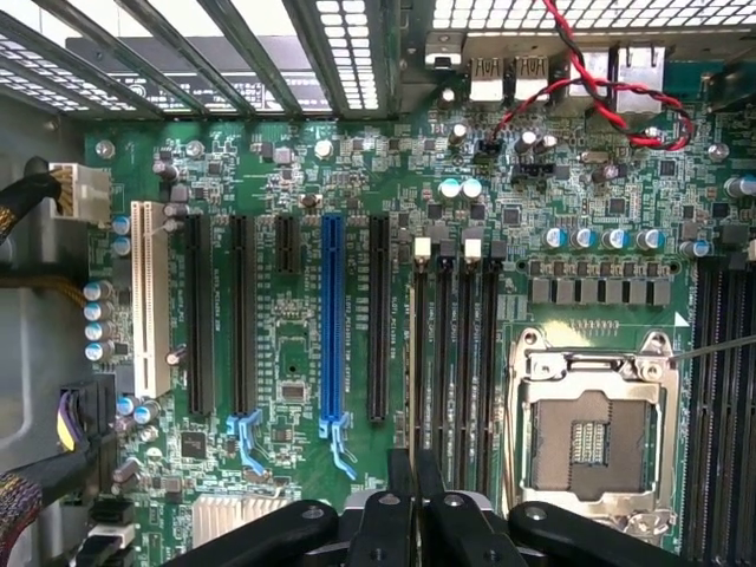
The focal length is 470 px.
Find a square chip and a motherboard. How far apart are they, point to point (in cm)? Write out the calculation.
Square chip: pixel (193, 440), depth ≈ 22.0 cm
Motherboard: pixel (324, 295), depth ≈ 20.4 cm
Difference across the image ≈ 9.4 cm
Depth difference = 22.0 − 20.4 = 1.6 cm
Distance = √(difference across the image² + depth difference²) = √(9.4² + 1.6²) = 9.5 cm
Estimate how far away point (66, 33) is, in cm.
21.4
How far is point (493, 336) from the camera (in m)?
0.209
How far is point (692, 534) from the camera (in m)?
0.210
